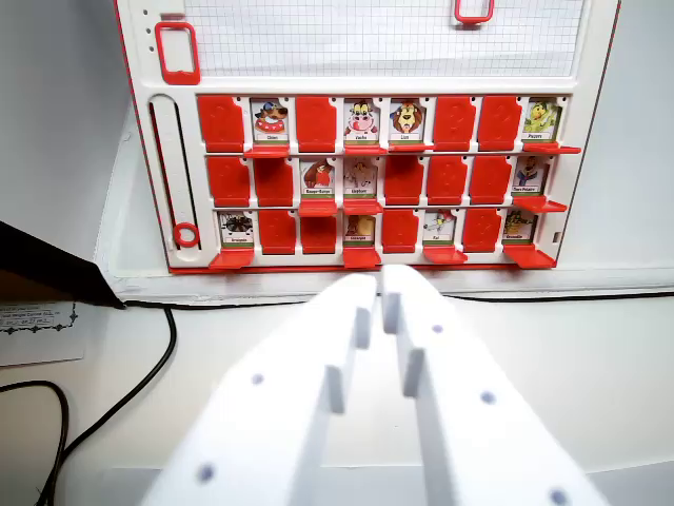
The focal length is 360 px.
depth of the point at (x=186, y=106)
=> 0.245 m
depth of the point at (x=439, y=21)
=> 0.234 m
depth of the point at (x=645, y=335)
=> 0.301 m
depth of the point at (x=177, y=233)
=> 0.280 m
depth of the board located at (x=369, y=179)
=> 0.277 m
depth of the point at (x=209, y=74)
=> 0.240 m
